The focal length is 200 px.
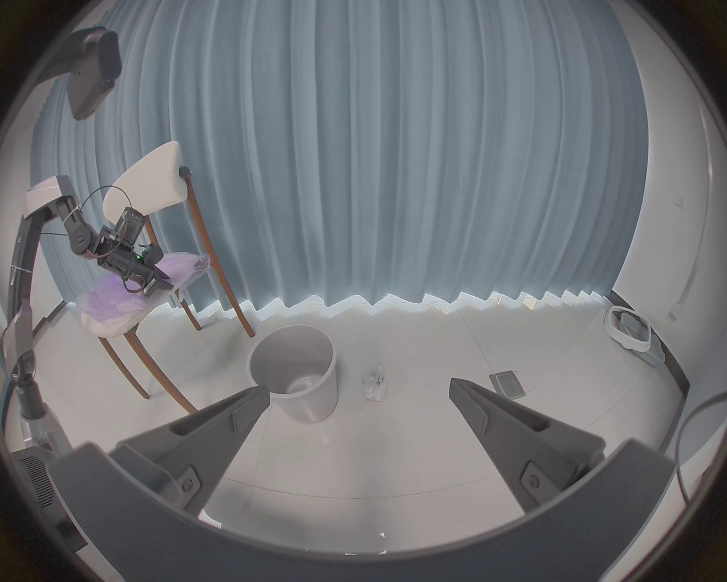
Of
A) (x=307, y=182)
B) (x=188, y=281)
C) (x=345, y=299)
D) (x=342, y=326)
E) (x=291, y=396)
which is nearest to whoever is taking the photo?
(x=291, y=396)

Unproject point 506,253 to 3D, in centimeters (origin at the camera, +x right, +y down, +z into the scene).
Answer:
(68.0, -18.2, 78.5)

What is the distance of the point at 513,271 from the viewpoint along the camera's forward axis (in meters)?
0.840

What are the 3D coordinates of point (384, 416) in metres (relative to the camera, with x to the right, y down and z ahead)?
(0.068, 0.372, 0.528)

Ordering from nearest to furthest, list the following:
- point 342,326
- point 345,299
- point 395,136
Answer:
point 395,136, point 342,326, point 345,299

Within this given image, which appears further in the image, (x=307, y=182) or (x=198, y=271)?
(x=307, y=182)

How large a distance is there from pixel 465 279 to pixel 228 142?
117.3 cm

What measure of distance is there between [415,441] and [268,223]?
0.876m

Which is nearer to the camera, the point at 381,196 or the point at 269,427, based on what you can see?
the point at 269,427

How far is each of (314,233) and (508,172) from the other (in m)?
0.837

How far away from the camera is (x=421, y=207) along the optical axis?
696 millimetres

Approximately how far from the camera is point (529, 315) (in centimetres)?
82.4

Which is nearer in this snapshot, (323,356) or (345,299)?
(323,356)

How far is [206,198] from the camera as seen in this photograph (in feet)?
2.119

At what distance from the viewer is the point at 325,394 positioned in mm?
442

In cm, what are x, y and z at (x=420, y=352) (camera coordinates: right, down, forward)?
(22.2, 22.9, 71.7)

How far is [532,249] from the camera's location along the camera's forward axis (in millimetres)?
756

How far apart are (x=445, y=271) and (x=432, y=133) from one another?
1.861 ft

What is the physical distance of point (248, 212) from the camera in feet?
2.312

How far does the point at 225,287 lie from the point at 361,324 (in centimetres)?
57.2

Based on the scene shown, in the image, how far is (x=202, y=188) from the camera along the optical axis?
0.615 m

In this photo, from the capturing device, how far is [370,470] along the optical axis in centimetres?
39.9

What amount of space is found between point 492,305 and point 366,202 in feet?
2.623
